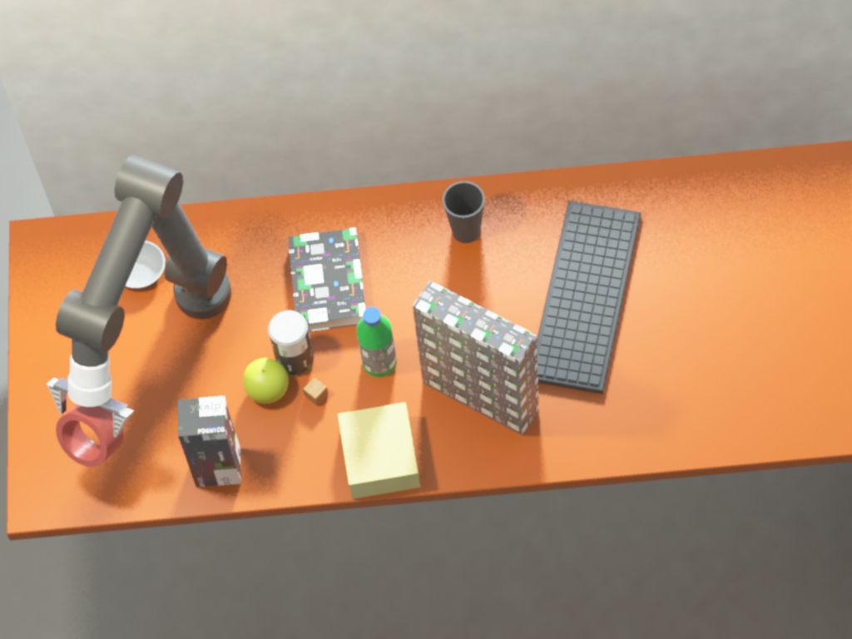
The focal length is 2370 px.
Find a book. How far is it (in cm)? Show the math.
Position in the image: (327, 279)
Opposite edges: (293, 284), (361, 276)
Size in pixels = sqrt((361 - 293)^2 + (284 - 276)^2) = 68 px
True size: about 12.0 cm
Distance from the camera = focal length * true size / size in pixels = 2370 * 12.0 / 68 = 418.2 cm
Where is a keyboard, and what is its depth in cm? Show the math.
Position in the image: (586, 296)
Opposite edges: (549, 288), (622, 304)
Size in pixels = sqrt((622 - 549)^2 + (304 - 288)^2) = 75 px
True size: about 12.9 cm
Distance from the camera = focal length * true size / size in pixels = 2370 * 12.9 / 75 = 407.6 cm
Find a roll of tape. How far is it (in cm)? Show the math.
Position in the image: (81, 442)
Opposite edges: (70, 410), (109, 456)
Size in pixels = sqrt((109 - 70)^2 + (456 - 410)^2) = 60 px
True size: about 9.8 cm
Distance from the camera = focal length * true size / size in pixels = 2370 * 9.8 / 60 = 387.1 cm
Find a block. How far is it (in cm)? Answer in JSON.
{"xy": [315, 391], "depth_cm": 401.7}
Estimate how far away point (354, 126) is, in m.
4.59
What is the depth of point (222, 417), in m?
3.81
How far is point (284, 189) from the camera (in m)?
4.77
